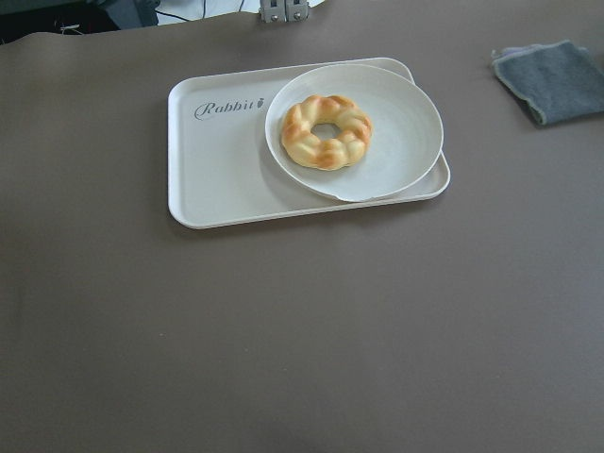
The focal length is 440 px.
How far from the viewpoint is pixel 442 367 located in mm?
383

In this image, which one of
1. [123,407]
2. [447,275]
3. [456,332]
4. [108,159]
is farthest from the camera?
[108,159]

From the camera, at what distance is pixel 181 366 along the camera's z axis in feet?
1.260

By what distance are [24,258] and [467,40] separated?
62.5 cm

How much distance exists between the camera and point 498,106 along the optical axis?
554 mm

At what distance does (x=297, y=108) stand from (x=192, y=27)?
253 mm

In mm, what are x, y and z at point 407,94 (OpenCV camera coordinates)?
(129, -165, 541)

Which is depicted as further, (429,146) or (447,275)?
(429,146)

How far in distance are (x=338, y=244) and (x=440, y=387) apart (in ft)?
0.532

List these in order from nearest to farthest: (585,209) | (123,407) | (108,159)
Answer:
(123,407) → (585,209) → (108,159)

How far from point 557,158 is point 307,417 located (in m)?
0.404

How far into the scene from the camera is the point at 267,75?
0.580m

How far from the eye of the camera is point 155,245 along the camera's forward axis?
0.449m

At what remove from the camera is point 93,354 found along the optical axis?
1.281 feet

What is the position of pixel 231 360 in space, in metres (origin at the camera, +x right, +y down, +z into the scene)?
(-0.062, 0.116, 0.387)

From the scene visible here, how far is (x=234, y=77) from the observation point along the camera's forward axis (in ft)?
1.888

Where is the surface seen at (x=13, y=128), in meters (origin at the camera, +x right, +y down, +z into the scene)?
(-0.355, -0.123, 0.538)

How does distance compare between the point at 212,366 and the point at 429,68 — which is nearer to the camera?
the point at 212,366

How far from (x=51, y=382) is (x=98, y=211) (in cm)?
17.8

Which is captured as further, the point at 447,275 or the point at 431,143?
the point at 431,143

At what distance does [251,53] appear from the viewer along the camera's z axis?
61.2 centimetres

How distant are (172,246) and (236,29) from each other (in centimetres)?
36.6

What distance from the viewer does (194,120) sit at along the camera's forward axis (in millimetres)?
541
